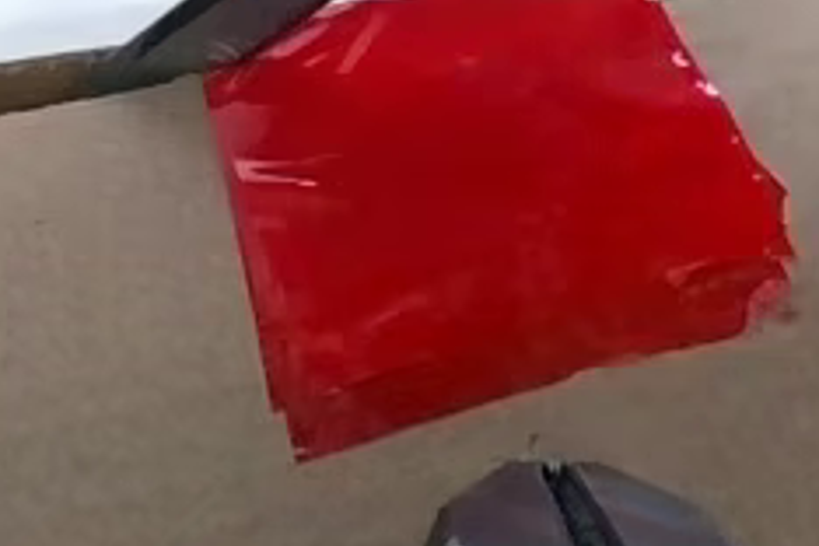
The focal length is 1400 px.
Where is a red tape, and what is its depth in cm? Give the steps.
Position in the image: (498, 194)
Endpoints: (244, 255), (728, 116)
Apparent size = sqrt((728 - 244)^2 + (255 - 116)^2) = 504 px
Actual size: about 4.6 cm
Distance from the camera = focal length * actual size / apparent size = 1400 * 4.6 / 504 = 12.8 cm
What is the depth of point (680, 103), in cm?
12.8
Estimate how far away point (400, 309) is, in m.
0.116
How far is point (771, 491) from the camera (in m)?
0.106
